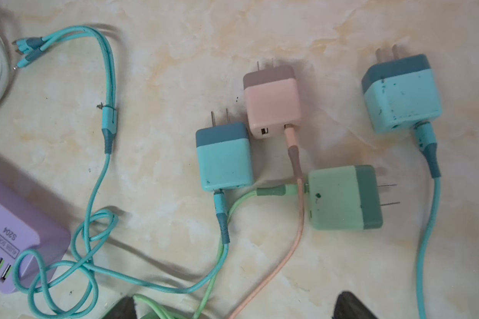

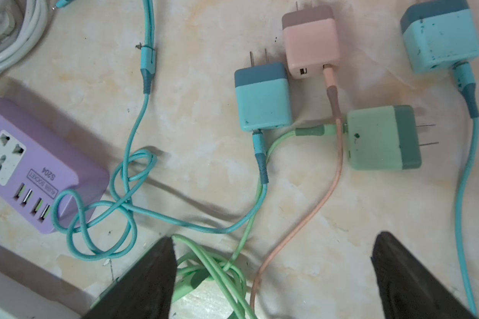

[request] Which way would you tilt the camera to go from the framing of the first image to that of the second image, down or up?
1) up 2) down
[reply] 2) down
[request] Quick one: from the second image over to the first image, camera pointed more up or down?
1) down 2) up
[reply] 2) up
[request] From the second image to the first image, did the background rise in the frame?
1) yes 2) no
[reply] 2) no
